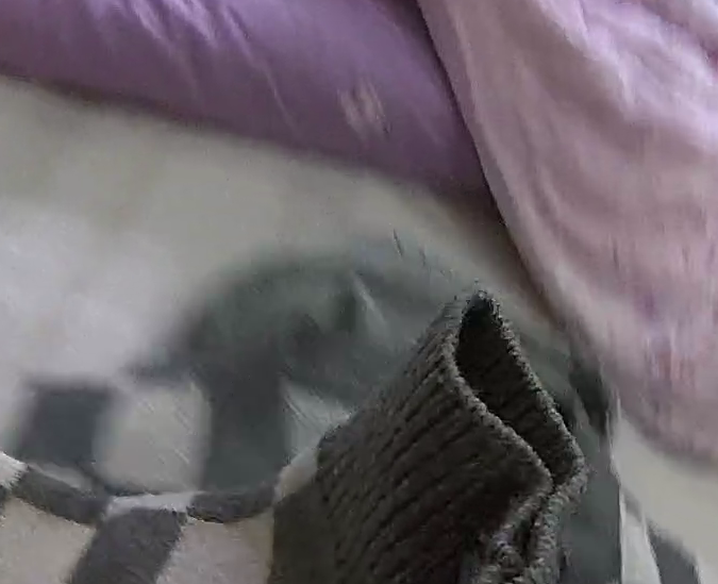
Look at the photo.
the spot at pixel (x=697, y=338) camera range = 42.5 centimeters
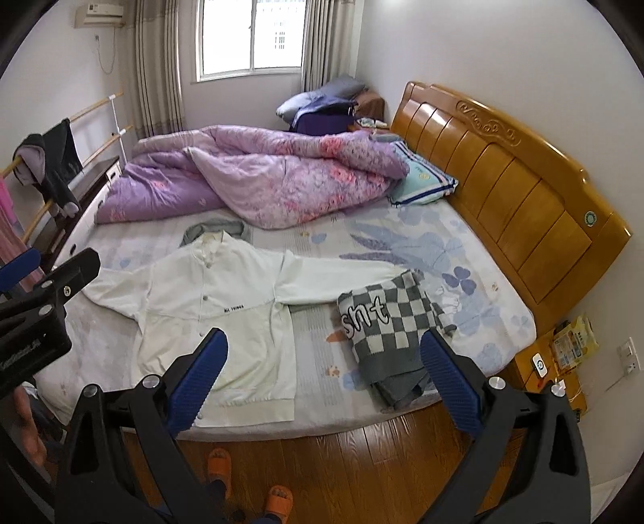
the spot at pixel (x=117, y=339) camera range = 56.5 centimeters
